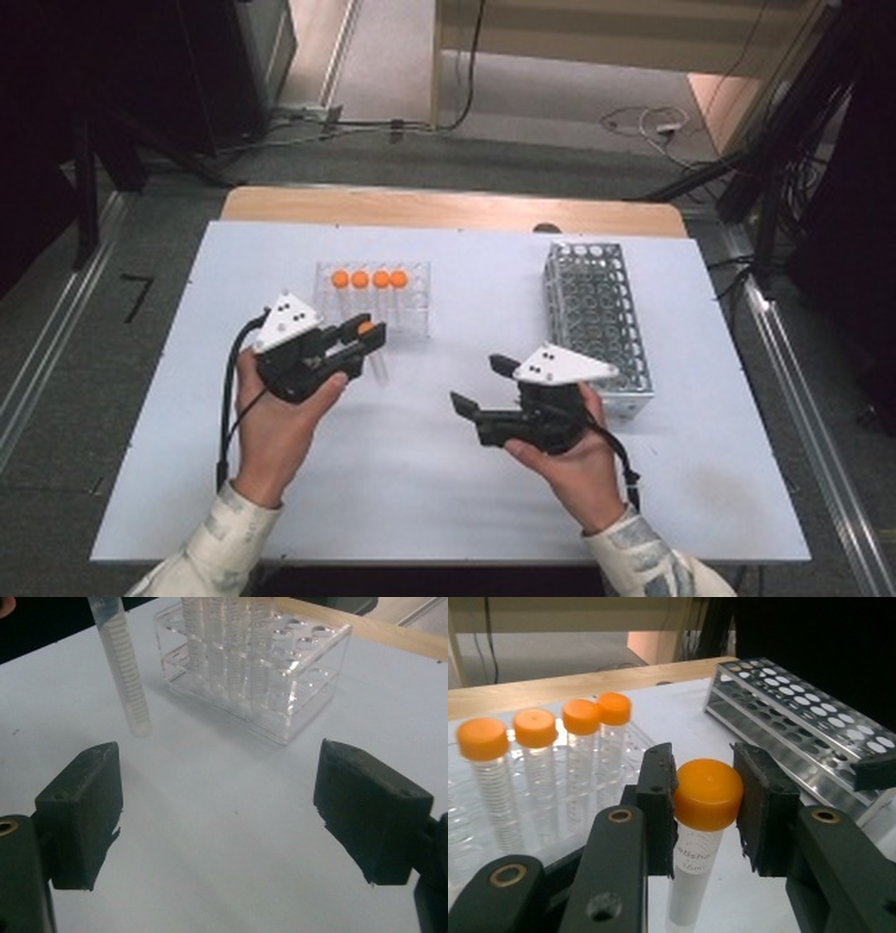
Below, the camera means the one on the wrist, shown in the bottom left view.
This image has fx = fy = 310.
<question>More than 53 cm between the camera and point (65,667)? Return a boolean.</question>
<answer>False</answer>
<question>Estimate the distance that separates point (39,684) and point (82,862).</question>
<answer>34.6 cm</answer>
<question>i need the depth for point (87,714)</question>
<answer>30.0 cm</answer>
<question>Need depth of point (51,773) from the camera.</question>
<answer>24.9 cm</answer>
